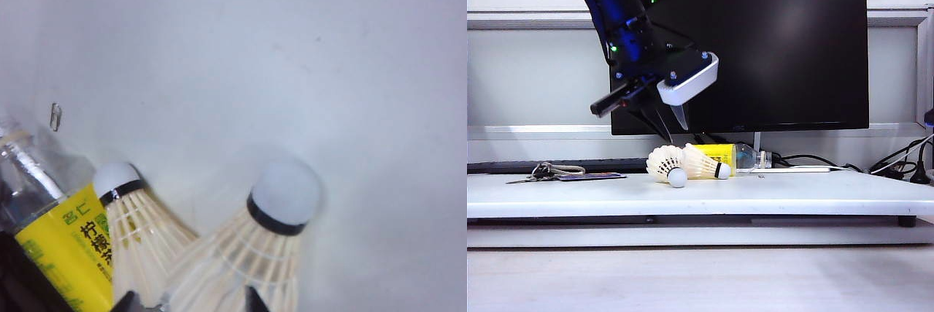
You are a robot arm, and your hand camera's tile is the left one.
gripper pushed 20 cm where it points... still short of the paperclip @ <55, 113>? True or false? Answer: False.
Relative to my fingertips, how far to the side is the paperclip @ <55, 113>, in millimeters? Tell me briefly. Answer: The lateral offset of the paperclip @ <55, 113> from the gripper fingertips is 110 mm left.
